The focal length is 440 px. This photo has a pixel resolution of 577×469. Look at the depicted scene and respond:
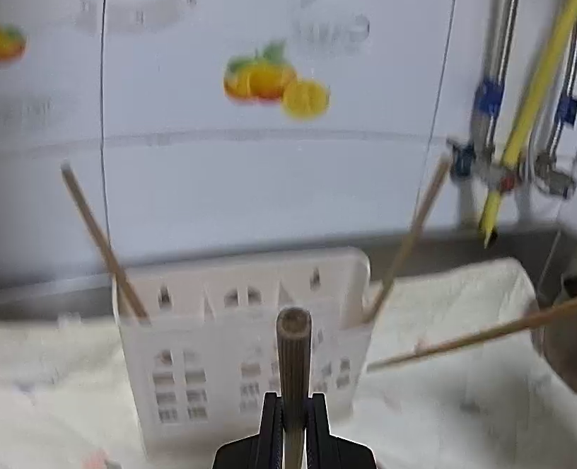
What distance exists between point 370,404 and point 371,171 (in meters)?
0.23

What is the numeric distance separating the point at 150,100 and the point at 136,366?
0.671ft

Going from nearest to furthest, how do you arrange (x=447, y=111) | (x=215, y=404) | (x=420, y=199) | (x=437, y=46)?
(x=215, y=404) < (x=437, y=46) < (x=447, y=111) < (x=420, y=199)

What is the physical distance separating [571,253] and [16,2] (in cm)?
75.9

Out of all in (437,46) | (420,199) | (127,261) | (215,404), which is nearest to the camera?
(215,404)

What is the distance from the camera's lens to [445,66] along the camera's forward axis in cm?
42.1

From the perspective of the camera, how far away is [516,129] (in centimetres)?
48.1

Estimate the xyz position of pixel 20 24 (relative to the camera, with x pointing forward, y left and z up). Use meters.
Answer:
(0.255, 0.198, 0.166)

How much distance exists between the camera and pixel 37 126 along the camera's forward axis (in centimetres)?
29.5

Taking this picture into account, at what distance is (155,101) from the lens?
1.081 feet

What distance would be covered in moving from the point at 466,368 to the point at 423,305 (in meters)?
0.09

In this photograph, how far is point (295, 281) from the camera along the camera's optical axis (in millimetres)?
351

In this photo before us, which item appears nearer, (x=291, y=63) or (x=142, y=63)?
(x=142, y=63)

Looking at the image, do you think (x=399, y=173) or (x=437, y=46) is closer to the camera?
(x=437, y=46)

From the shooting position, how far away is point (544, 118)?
0.48 meters

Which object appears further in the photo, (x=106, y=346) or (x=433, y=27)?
(x=433, y=27)

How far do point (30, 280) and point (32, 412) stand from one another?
117mm

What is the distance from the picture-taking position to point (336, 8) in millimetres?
351

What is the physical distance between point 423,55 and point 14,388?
1.652 feet

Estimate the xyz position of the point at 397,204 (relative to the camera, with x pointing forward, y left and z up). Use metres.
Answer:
(0.478, -0.122, 0.035)

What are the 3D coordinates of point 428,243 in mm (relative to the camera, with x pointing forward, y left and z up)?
(491, -162, -8)

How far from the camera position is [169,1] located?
29.7 cm

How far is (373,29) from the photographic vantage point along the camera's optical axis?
1.227 ft
